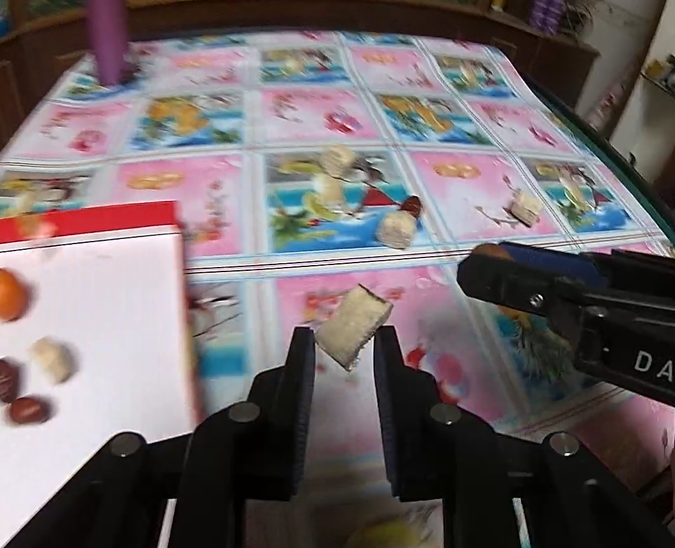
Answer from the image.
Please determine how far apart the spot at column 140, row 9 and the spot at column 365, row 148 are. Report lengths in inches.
44.5
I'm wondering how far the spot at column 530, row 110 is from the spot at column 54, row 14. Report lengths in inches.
58.1
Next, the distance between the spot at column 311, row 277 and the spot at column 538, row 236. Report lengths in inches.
8.3
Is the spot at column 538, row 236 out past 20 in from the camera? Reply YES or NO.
NO
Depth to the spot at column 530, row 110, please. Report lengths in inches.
20.5
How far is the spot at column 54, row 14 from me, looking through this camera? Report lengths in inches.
33.6
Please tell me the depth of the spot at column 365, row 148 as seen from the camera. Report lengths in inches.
14.8
